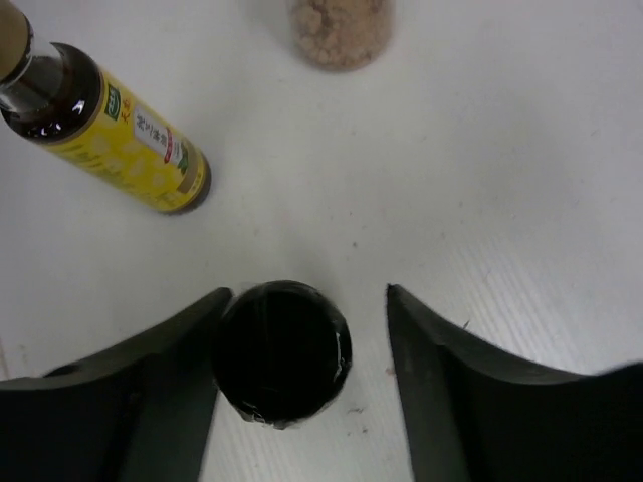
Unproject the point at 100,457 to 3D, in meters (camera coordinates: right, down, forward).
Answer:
(-0.036, 0.035, 0.064)

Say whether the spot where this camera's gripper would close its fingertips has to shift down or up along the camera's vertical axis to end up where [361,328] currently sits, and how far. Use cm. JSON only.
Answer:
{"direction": "down", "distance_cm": 2.6}

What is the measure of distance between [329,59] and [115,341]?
0.204m

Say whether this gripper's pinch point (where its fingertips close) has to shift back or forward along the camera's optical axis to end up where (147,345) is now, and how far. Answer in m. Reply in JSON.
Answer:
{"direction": "back", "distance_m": 0.059}

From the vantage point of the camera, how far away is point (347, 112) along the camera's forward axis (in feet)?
0.768

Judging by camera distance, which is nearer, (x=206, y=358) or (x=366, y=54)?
(x=206, y=358)

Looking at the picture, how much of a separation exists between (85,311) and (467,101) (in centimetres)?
25.3

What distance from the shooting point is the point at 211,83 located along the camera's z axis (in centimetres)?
24.6

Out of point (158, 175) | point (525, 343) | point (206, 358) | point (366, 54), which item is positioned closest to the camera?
point (206, 358)

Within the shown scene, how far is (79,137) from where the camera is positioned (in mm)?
138

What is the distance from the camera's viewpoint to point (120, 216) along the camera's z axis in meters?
0.237

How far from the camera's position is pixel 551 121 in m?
0.221

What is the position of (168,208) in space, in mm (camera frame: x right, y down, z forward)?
(-84, -19, 215)

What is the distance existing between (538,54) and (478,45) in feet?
0.111

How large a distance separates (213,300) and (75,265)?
15.6 cm

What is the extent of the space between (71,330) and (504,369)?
0.787 ft

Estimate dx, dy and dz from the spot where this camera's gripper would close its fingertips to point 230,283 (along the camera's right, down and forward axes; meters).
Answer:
(-0.047, 0.003, 0.075)

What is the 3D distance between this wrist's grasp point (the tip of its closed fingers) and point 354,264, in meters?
0.074

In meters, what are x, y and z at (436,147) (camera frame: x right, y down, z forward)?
(0.064, -0.055, 0.225)

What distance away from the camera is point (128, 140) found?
0.509 feet

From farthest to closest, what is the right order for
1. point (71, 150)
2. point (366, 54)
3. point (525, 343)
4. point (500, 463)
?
1. point (366, 54)
2. point (525, 343)
3. point (71, 150)
4. point (500, 463)

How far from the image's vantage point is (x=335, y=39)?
0.217 m

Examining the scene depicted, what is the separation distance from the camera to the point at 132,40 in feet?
0.843

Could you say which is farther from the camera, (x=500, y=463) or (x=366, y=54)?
(x=366, y=54)

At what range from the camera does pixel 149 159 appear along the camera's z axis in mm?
171

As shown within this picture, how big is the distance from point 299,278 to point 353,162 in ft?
0.240

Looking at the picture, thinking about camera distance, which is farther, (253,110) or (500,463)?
(253,110)
